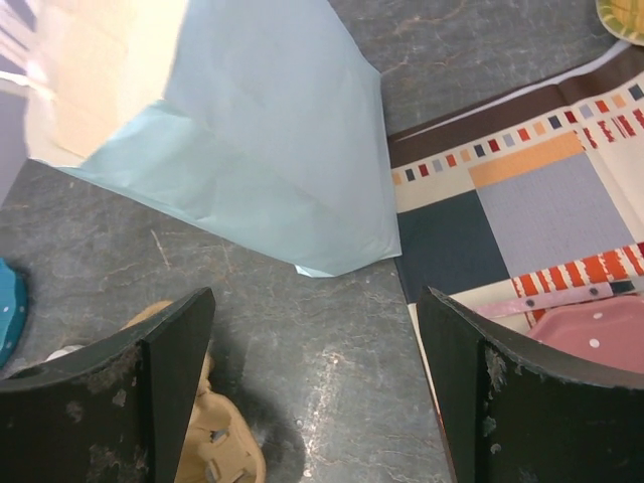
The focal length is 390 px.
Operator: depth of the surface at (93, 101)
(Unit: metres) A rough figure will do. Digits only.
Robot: 0.26
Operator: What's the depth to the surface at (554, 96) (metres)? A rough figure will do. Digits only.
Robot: 0.38
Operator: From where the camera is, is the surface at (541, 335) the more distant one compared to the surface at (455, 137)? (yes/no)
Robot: No.
